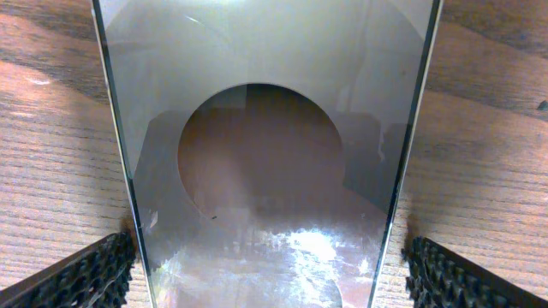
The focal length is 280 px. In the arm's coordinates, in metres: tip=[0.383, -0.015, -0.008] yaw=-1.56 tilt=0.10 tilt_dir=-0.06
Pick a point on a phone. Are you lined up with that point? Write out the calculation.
Phone: at (265, 89)
Going straight down, the gripper lands at: (273, 252)
Error right in the image ≈ -0.002 m
Error up in the image ≈ 0.056 m
Image right, in the arm's axes = (cos(yaw), sin(yaw)) = (cos(-1.56), sin(-1.56)) = (0.011, -1.000)
Image up, in the arm's axes = (-sin(yaw), cos(yaw)) = (1.000, 0.011)
Move = error right × image right + error up × image up = -0.002 × (0.011, -1.000) + 0.056 × (1.000, 0.011) = (0.056, 0.003) m
Target = tip + move = (0.383, -0.015) + (0.056, 0.003) = (0.439, -0.012) m
Distance to move = √(0.056² + 0.003²) = 0.056 m
Lined up (within 0.02 m)? 0.056 ≥ 0.02, so no
